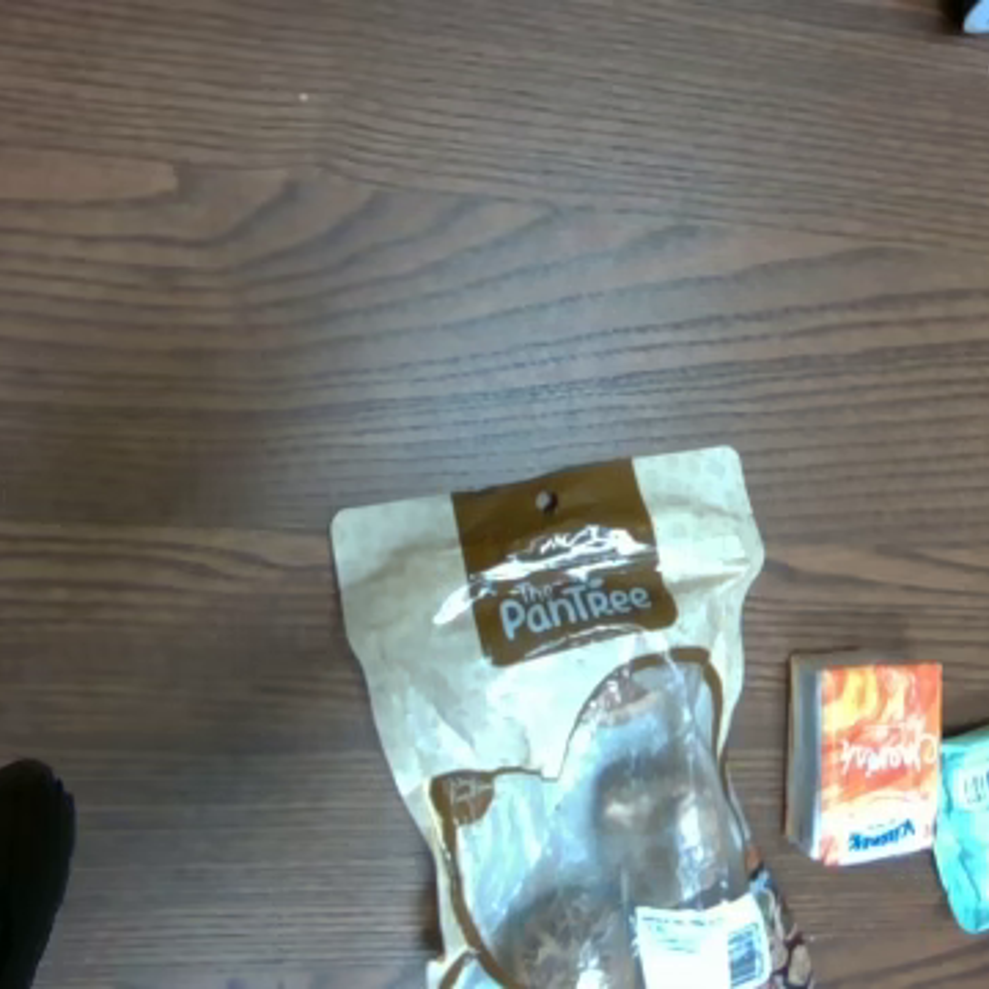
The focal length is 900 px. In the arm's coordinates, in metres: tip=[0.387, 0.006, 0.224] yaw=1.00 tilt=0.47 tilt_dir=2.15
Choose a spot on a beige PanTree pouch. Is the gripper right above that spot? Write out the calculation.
Beige PanTree pouch: at (539, 592)
Where the gripper would land: (398, 574)
Error right in the image ≈ 0.048 m
Error up in the image ≈ -0.006 m
Image right, in the arm's axes = (cos(yaw), sin(yaw)) = (cos(1.00), sin(1.00)) = (0.540, 0.841)
Image up, in the arm's axes = (-sin(yaw), cos(yaw)) = (-0.841, 0.540)
Move = error right × image right + error up × image up = 0.048 × (0.540, 0.841) + (-0.006) × (-0.841, 0.540) = (0.031, 0.037) m
New position = tip + move = (0.387, 0.006) + (0.031, 0.037) = (0.418, 0.043) m
Distance to move = √(0.031² + 0.037²) = 0.048 m
Lined up (within 0.02 m)? 0.048 ≥ 0.02, so no
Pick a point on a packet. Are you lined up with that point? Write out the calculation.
Packet: at (864, 710)
Where the gripper would land: (398, 574)
Error right in the image ≈ 0.171 m
Error up in the image ≈ -0.052 m
Image right, in the arm's axes = (cos(yaw), sin(yaw)) = (cos(1.00), sin(1.00)) = (0.540, 0.841)
Image up, in the arm's axes = (-sin(yaw), cos(yaw)) = (-0.841, 0.540)
Move = error right × image right + error up × image up = 0.171 × (0.540, 0.841) + (-0.052) × (-0.841, 0.540) = (0.136, 0.116) m
New position = tip + move = (0.387, 0.006) + (0.136, 0.116) = (0.523, 0.122) m
Distance to move = √(0.136² + 0.116²) = 0.179 m
Lined up (within 0.02 m)? 0.179 ≥ 0.02, so no
